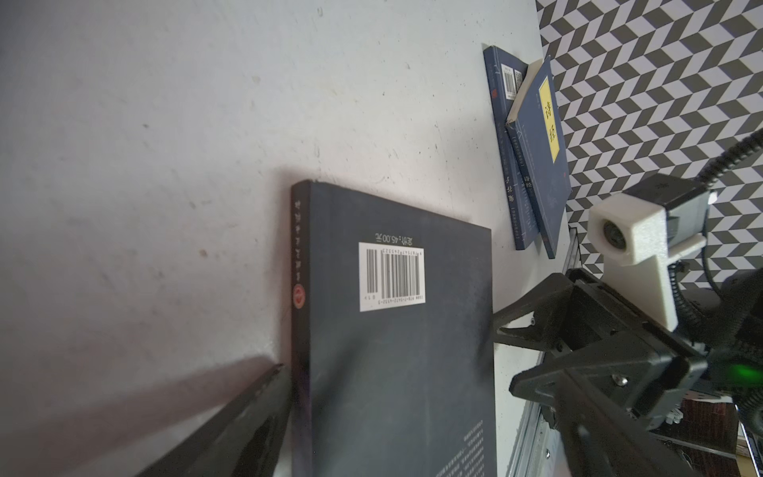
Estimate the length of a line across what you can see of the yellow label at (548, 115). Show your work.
Actual span ≈ 9.8 cm
Opposite edges: (543, 82), (555, 159)
Apparent span = √((555 − 543)² + (159 − 82)²) = 78 px
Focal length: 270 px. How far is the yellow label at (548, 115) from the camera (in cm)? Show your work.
Depth = focal length × actual span ÷ apparent span = 270 × 9.8 ÷ 78 = 33.9 cm
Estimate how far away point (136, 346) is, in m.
0.07
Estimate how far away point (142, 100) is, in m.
0.08
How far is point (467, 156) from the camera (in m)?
0.24
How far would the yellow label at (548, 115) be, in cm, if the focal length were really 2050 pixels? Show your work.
Depth = focal length × actual span ÷ apparent span = 2050 × 9.8 ÷ 78 = 257.6 cm
